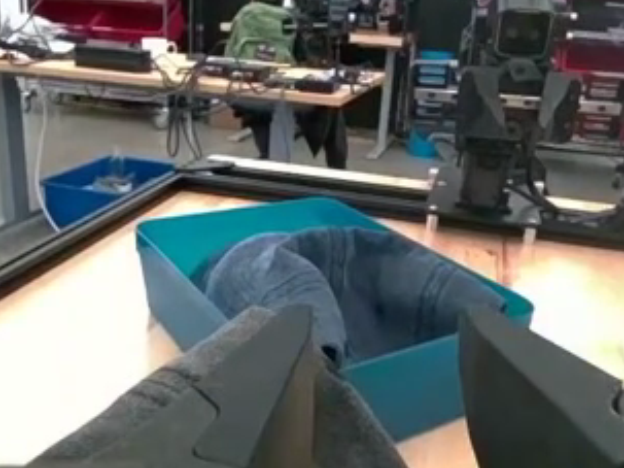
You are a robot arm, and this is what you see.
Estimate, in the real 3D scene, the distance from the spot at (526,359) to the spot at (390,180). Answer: 0.843 meters
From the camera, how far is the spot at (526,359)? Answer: 0.081 meters
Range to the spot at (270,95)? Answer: 2.323 meters
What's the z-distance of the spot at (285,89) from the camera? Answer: 2.351 meters
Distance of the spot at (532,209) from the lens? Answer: 0.774 meters
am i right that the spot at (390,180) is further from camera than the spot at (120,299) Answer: yes
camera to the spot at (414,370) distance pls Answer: 0.372 meters
